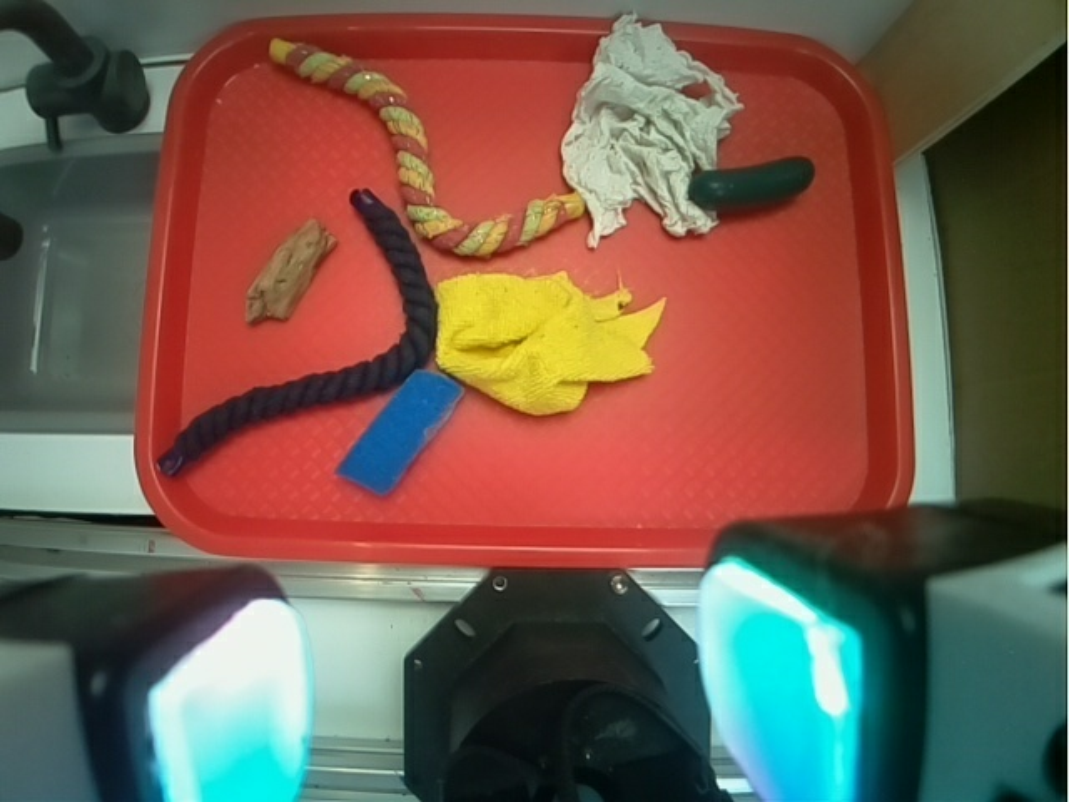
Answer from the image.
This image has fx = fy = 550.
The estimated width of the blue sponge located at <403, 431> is 2.9cm.
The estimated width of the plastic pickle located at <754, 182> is 2.3cm.
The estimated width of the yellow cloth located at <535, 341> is 7.5cm.
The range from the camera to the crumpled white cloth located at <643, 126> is 30.6cm.
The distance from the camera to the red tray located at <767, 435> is 30.2cm.
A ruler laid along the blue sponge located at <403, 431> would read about 7.2cm.
